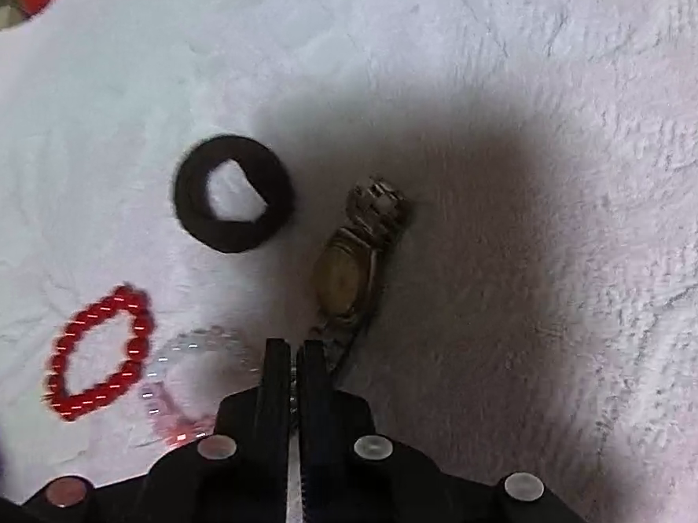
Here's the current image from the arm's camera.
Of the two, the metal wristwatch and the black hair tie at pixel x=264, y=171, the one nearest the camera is the metal wristwatch.
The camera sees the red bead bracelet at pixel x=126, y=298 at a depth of 7.4 inches.
